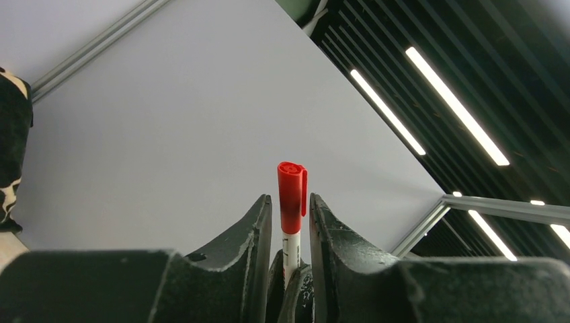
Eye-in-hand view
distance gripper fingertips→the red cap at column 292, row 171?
18 millimeters

